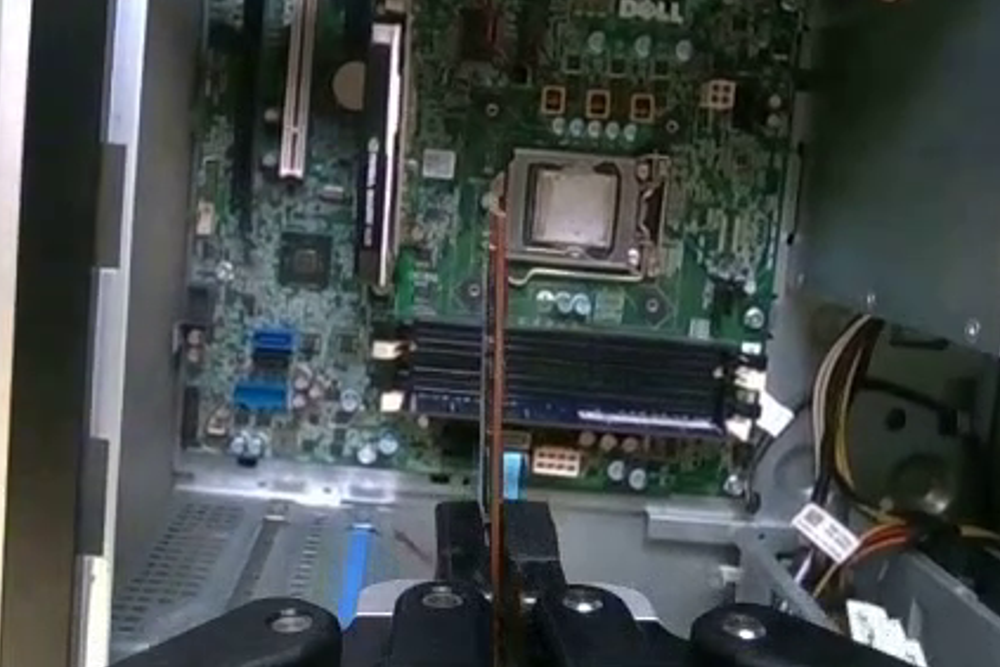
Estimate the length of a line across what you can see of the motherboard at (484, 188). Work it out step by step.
Physical span ~ 24.5 cm
Edge pixels: (194, 160), (780, 217)
Span in the image = sqrt((780 - 194)**2 + (217 - 160)**2) = 589 px
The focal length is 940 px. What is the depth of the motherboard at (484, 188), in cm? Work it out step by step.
Distance = focal length * physical span / span in the image = 940 * 24.5 / 589 = 39.1 cm
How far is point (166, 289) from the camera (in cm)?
36.3
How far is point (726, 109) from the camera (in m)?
0.39
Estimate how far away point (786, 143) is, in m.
0.39
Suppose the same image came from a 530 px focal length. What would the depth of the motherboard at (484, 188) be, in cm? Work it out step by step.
Distance = focal length * physical span / span in the image = 530 * 24.5 / 589 = 22.0 cm
